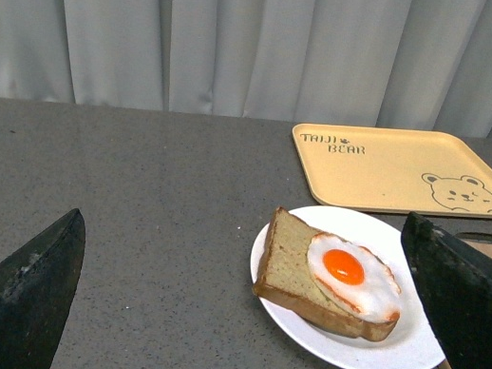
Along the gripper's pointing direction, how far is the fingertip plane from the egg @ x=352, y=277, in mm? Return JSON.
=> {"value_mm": 183}
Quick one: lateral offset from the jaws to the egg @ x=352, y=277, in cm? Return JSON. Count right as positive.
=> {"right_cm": 14}
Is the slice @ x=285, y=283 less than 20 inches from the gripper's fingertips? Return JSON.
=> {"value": true}
